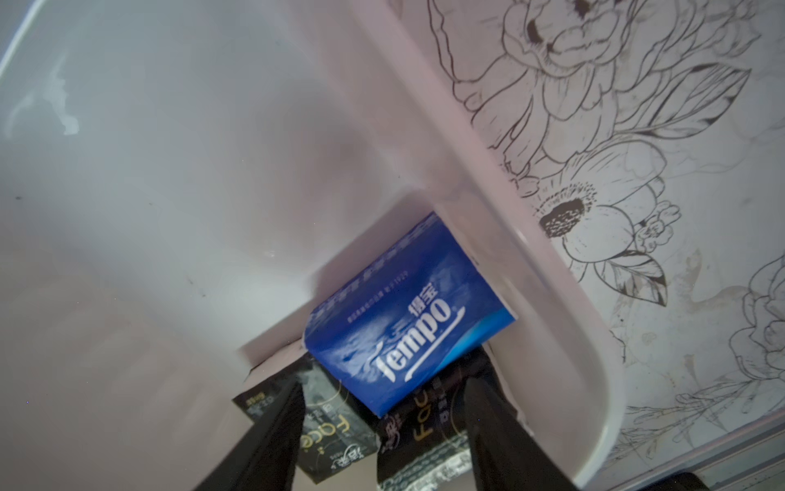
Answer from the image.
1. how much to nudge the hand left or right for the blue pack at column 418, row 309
right: 12 mm
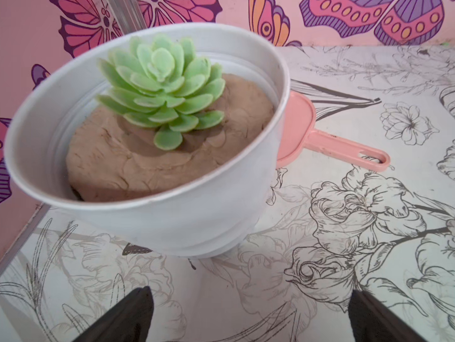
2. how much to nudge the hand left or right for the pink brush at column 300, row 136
right: 51 mm
